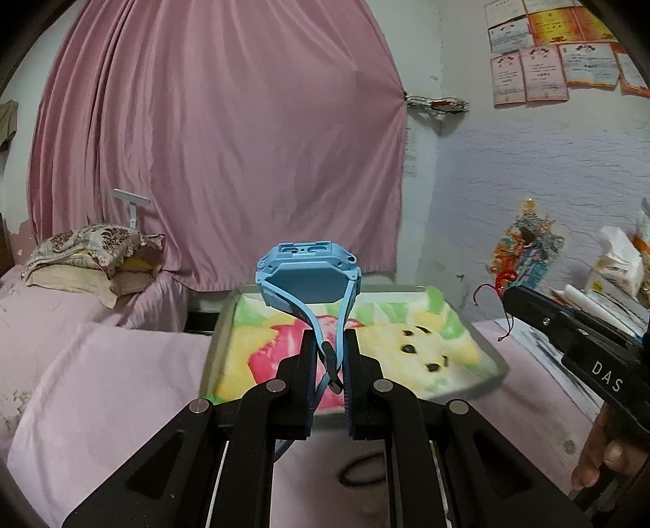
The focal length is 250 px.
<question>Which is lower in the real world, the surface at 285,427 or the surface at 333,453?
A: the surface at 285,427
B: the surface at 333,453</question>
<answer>B</answer>
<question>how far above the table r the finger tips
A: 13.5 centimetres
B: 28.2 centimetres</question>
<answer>A</answer>
